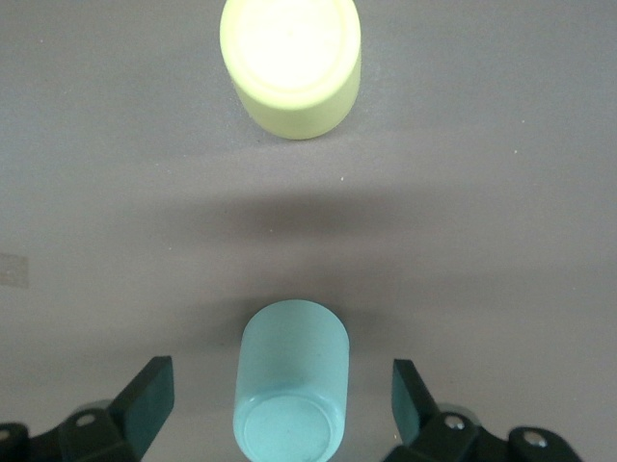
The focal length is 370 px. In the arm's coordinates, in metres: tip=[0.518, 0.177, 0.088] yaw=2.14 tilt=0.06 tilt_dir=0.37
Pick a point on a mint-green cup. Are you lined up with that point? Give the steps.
Mint-green cup: pixel (294, 351)
Where the gripper would land: (294, 300)
Offset right in the image: about 0.001 m
Offset up in the image: about -0.011 m
Image right, in the arm's axes = (cos(yaw), sin(yaw)) = (cos(2.14), sin(2.14)) = (-0.539, 0.842)
Image up, in the arm's axes = (-sin(yaw), cos(yaw)) = (-0.842, -0.539)
Move = offset right * image right + offset up * image up = 0.001 * (-0.539, 0.842) + (-0.011) * (-0.842, -0.539) = (0.009, 0.007) m
Target = tip + move = (0.518, 0.177) + (0.009, 0.007) = (0.527, 0.184) m
Length of the move = sqrt(0.009^2 + 0.007^2) = 0.011 m
Lined up (within 0.02 m)? 0.011 < 0.02, so yes
